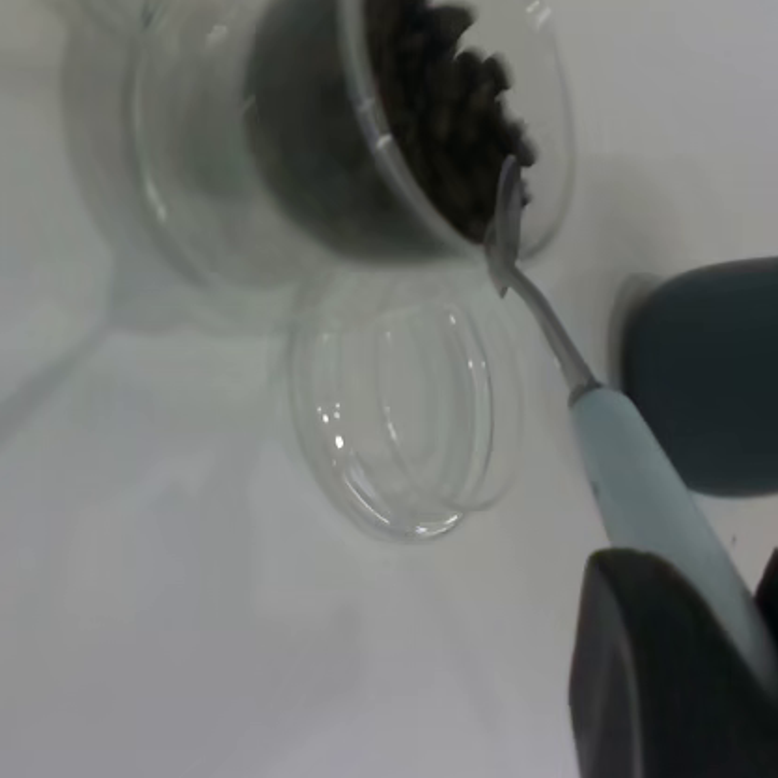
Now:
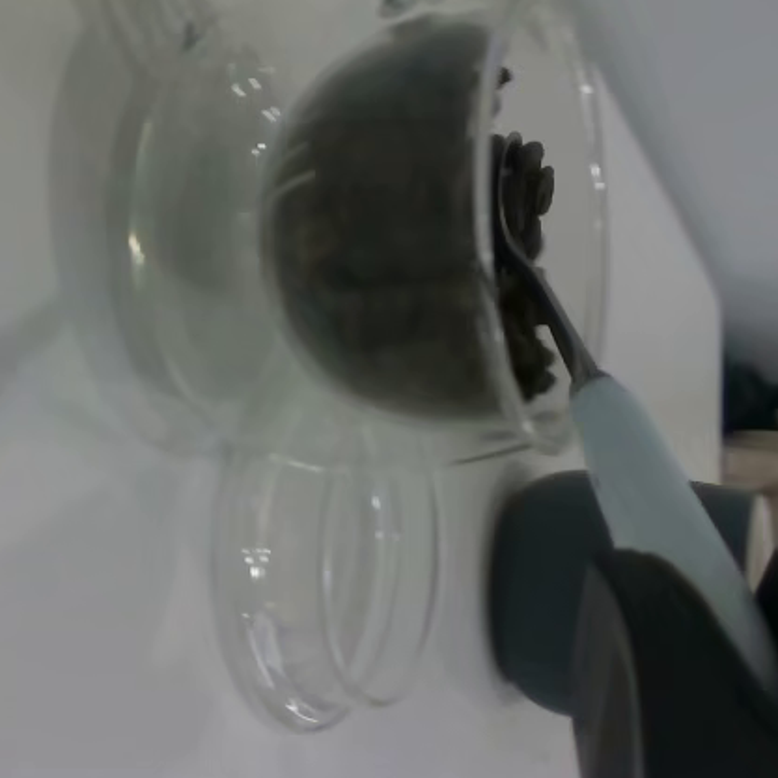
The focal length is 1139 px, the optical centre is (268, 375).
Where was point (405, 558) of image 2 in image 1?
[502, 385]
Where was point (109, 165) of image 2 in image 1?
[116, 129]
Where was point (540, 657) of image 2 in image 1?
[668, 448]
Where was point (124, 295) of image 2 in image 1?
[154, 228]
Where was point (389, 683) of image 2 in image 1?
[504, 494]
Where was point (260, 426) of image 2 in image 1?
[314, 303]
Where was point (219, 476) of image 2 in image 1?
[280, 351]
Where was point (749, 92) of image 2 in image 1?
out of view
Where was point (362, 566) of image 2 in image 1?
[452, 399]
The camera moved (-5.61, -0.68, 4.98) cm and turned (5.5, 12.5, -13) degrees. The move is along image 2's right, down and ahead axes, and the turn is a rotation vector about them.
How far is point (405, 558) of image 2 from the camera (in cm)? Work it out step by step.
In image 1: (502, 385)
Lens distortion: small
With the camera's turn undone = (502, 385) rotated by (-5.5, -12.5, 13) degrees = (233, 517)
Shift in x = 233 - 405 = -172 px
Pixels from centre = 233 - 268 = -35 px
Depth = (focal length × move right - pixels from centre × move ahead) / shift = (1139 × (-5.61) - (-35) × 4.98) / (-172) = (-6389.79 - (-174.3)) / (-172) = -6215.49 / (-172) = 36.1 cm
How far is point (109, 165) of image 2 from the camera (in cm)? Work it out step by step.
In image 1: (116, 129)
Lens distortion: small
With the camera's turn undone = (116, 129) rotated by (-5.5, -12.5, 13) degrees = (-91, 174)
Shift in x = -91 - 109 = -200 px
Pixels from centre = -91 - 268 = -359 px
Depth = (focal length × move right - pixels from centre × move ahead) / shift = (1139 × (-5.61) - (-359) × 4.98) / (-200) = (-6389.79 - (-1787.82)) / (-200) = -4601.97 / (-200) = 23.0 cm
